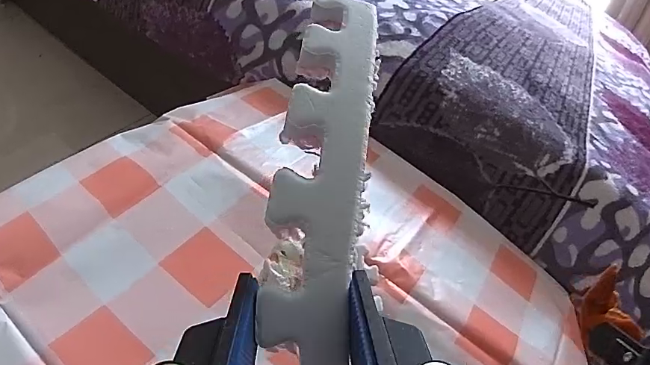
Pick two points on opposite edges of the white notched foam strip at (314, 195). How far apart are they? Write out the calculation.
True span ≈ 2.5 cm
Edge pixels: (271, 191), (364, 200)
Span in the image = √((364 − 271)² + (200 − 191)²) = 93 px
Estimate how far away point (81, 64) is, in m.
0.95
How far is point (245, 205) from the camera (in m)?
0.41
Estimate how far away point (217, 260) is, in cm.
36.7
